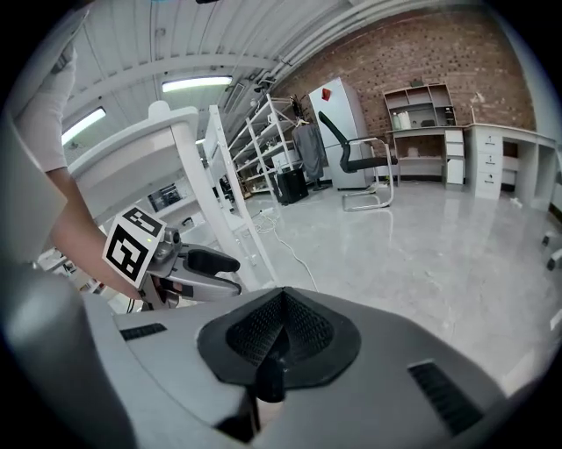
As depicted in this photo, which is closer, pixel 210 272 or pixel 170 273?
pixel 170 273

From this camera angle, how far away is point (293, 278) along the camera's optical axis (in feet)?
2.34

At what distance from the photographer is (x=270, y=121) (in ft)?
7.53

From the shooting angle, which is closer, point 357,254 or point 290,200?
point 357,254

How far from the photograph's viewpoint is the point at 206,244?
1.314 feet

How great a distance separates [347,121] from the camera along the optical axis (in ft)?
4.33

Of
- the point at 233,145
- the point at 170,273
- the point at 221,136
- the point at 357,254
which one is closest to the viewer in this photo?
the point at 170,273

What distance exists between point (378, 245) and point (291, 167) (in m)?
2.12

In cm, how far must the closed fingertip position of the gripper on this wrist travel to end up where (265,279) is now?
75.8

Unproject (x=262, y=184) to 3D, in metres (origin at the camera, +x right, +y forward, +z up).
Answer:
(-0.644, 3.968, 1.204)

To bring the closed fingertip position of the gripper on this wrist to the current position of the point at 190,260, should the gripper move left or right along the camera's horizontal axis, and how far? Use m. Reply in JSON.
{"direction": "left", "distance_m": 0.152}

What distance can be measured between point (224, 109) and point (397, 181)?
4446mm

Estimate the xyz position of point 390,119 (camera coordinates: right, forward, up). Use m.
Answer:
(1.526, 1.283, 1.491)

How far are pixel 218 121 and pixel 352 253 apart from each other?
35.94 inches

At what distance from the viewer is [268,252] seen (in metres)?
1.04

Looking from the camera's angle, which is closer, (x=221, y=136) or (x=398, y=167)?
(x=221, y=136)

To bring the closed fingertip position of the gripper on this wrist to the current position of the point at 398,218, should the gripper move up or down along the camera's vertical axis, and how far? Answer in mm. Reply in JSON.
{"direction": "up", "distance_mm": 90}

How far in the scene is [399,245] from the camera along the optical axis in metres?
0.63

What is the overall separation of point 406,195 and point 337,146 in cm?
107.5

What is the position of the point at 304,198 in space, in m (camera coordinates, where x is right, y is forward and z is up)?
(0.340, 2.160, 0.413)

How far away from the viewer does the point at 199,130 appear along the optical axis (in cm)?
358.9

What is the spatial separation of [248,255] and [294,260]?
0.33m

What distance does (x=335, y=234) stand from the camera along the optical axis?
0.97 meters

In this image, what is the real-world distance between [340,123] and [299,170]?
0.93 m

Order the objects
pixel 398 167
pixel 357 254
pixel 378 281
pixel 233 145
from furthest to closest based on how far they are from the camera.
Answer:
pixel 233 145
pixel 398 167
pixel 357 254
pixel 378 281

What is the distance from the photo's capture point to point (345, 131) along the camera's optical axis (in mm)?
1413

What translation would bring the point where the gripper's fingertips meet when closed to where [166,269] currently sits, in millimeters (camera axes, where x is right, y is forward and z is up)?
(-140, 22, -5)
